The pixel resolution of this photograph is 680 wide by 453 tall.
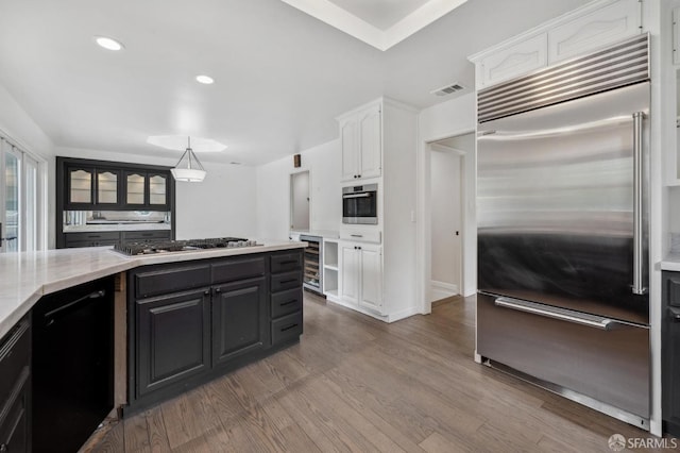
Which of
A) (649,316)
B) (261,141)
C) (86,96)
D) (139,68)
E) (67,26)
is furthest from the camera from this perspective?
(261,141)

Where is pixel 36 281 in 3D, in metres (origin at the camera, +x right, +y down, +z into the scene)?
(-1.22, 0.22, 1.20)

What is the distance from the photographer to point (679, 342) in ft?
5.00

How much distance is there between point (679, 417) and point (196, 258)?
2831 mm

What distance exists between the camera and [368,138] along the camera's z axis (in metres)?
3.42

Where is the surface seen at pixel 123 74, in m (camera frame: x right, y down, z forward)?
(-1.90, -1.33, 2.62)

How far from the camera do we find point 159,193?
19.6ft

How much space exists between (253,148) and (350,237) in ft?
9.46

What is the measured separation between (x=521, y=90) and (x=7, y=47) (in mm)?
3731

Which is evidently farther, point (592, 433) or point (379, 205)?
point (379, 205)

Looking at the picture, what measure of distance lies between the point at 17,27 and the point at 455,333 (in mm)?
4171

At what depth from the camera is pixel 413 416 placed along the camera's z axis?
177 cm

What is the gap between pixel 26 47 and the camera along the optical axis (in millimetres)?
2188

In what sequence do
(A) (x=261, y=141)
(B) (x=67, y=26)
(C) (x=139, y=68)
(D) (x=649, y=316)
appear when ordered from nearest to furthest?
(D) (x=649, y=316) < (B) (x=67, y=26) < (C) (x=139, y=68) < (A) (x=261, y=141)

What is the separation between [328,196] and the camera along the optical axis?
509cm

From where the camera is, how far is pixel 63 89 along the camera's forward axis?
115 inches

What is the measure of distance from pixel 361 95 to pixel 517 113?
1.57 m

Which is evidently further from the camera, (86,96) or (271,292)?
(86,96)

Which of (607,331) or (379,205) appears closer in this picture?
(607,331)

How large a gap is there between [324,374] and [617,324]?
186cm

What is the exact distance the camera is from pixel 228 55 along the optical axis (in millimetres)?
2340

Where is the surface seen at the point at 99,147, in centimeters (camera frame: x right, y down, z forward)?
(-425, -140, 527)

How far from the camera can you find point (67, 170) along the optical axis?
5.15m
